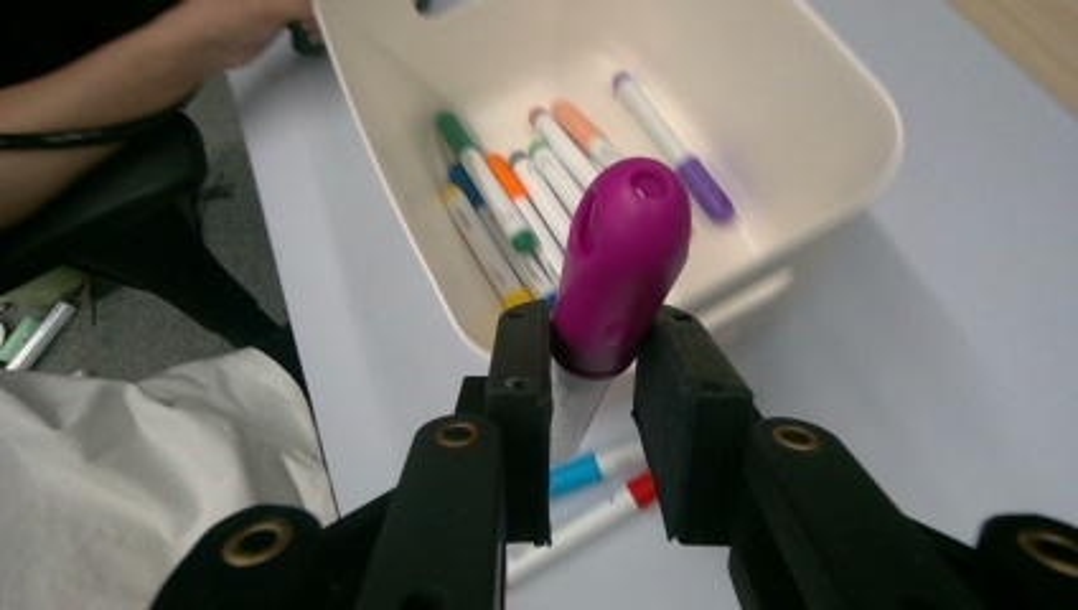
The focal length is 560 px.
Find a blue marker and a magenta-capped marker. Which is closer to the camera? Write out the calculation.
Blue marker: at (586, 471), depth ≈ 30.4 cm
Magenta-capped marker: at (619, 270), depth ≈ 7.9 cm
Depths: 7.9 < 30.4
Closer: magenta-capped marker
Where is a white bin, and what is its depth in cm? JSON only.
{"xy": [840, 179], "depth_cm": 26.2}
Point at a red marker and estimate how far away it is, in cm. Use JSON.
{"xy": [598, 517], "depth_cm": 29.5}
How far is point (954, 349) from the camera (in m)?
0.30
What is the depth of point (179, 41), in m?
0.39
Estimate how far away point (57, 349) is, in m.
1.30
